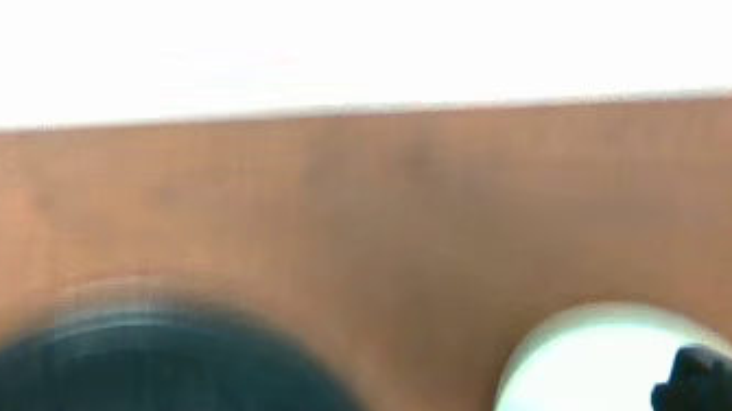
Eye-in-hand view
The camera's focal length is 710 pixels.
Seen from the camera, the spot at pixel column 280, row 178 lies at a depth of 59.0 cm.
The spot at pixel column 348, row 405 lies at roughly 47.5 cm from the camera.
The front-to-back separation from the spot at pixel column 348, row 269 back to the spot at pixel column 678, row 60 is 15.4 cm.
